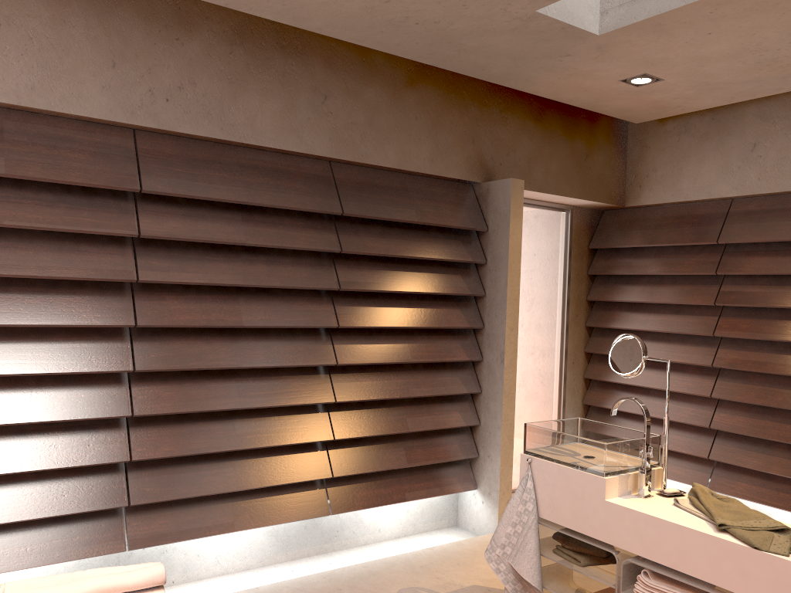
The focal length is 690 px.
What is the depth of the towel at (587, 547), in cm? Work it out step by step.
Opposite edges: (556, 537), (607, 557)
Physical size ≈ 22.0 cm
Size in the image = √((607 - 556)² + (557 - 537)²) = 55 px
Depth = focal length · physical size / size in the image = 690 · 22.0 / 55 = 276.0 cm
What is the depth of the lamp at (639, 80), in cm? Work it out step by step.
Opposite edges: (621, 80), (662, 79)
Physical size ≈ 21.6 cm
Size in the image = √((662 - 621)² + (80 - 79)²) = 41 px
Depth = focal length · physical size / size in the image = 690 · 21.6 / 41 = 363.5 cm
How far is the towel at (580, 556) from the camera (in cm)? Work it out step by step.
Opposite edges: (552, 550), (615, 562)
Physical size ≈ 25.4 cm
Size in the image = √((615 - 552)² + (562 - 550)²) = 64 px
Depth = focal length · physical size / size in the image = 690 · 25.4 / 64 = 273.8 cm
